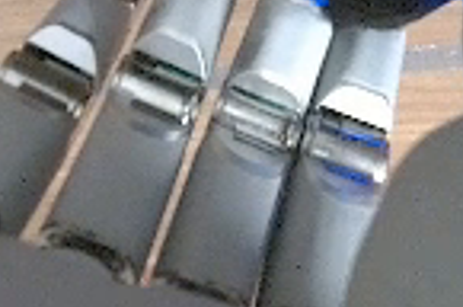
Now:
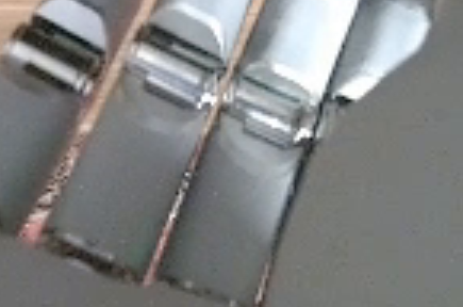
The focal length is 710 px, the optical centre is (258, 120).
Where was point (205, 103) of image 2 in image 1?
moved
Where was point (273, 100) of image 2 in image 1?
moved
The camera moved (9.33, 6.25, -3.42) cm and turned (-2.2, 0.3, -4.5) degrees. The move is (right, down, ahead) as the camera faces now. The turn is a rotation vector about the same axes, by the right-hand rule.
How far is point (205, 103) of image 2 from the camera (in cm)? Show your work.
Match in image 1: it moved, so can't triangulate
Estimated depth ≈ 11.3 cm
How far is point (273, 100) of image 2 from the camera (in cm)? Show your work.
Match in image 1: it moved, so can't triangulate
Estimated depth ≈ 11.3 cm
